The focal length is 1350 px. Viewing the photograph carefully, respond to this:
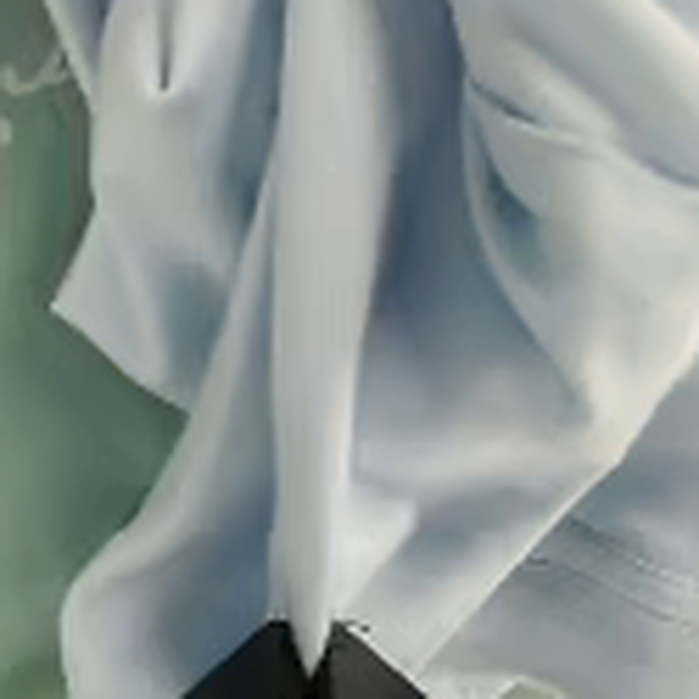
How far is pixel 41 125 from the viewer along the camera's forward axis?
0.640 ft

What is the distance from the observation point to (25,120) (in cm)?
19.3

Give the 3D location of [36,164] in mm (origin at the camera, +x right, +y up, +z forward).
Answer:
(-45, 26, 195)

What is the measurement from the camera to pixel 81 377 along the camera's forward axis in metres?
0.206

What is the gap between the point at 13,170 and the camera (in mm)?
193

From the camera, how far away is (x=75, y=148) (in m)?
0.200

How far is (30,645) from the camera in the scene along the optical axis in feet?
0.677

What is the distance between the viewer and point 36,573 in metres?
0.205

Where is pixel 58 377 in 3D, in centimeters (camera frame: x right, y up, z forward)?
(-4.4, -0.4, 20.3)

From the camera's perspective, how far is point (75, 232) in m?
0.202

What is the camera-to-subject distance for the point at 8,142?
0.628ft

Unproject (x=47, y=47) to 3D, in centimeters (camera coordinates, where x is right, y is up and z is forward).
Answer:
(-4.3, 4.3, 19.4)
